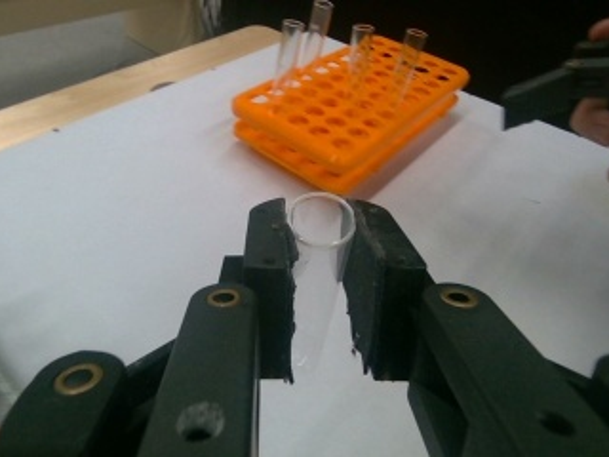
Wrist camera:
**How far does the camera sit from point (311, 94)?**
37.8 cm.

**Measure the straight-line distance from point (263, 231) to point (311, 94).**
31.2 cm.

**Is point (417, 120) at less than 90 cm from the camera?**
Yes.

